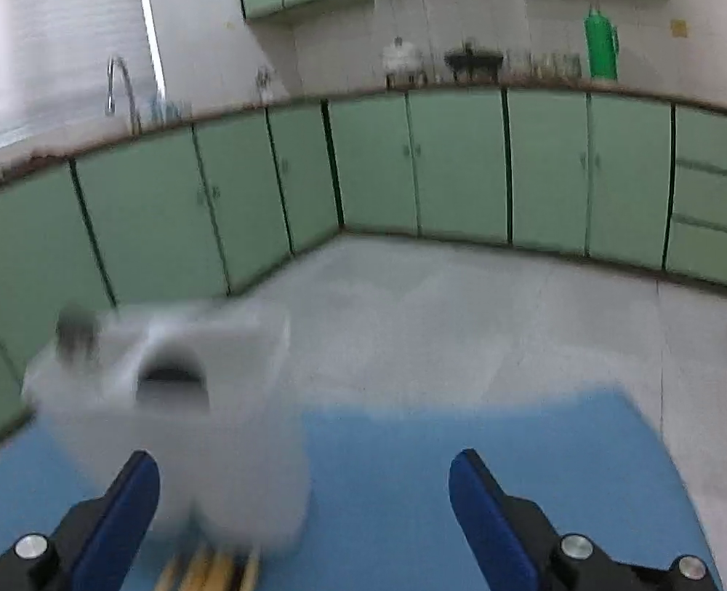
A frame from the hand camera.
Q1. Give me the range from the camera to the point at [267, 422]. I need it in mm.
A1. 198 millimeters

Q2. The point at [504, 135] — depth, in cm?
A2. 175.4 centimeters

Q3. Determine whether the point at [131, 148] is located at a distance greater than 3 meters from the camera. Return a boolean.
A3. false

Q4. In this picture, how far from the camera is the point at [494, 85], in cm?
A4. 167.5 centimeters

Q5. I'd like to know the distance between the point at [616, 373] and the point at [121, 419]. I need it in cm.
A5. 127.0 centimeters

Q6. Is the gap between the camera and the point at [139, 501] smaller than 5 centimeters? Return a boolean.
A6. false

